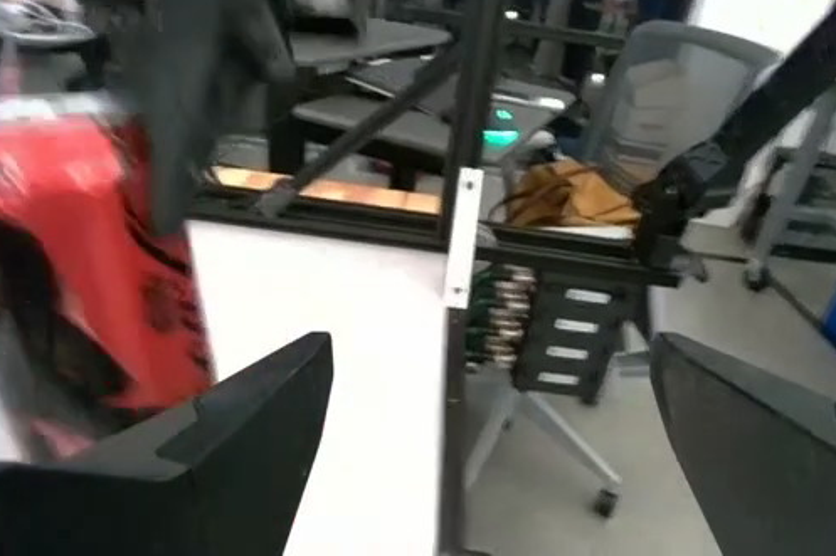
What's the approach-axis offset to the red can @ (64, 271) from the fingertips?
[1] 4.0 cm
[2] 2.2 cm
[1]
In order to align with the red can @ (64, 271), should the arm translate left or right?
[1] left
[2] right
[1]
